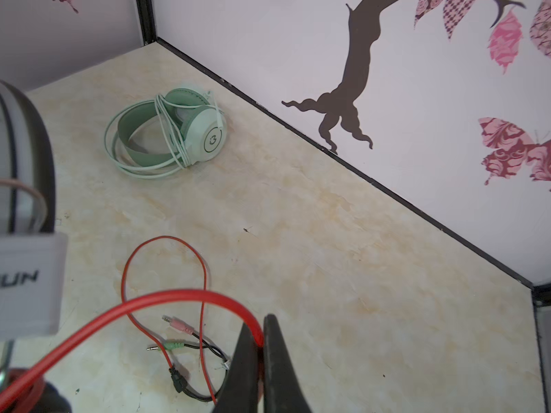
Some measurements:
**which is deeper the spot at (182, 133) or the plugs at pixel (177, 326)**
Probably the spot at (182, 133).

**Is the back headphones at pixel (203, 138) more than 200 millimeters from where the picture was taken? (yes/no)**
Yes

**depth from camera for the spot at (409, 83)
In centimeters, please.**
Approximately 46.5 centimeters.

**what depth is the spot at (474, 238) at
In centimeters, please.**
59.4 centimeters.

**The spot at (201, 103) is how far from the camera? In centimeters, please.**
43.7 centimeters.

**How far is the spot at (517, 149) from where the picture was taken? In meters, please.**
That's 0.457 meters.

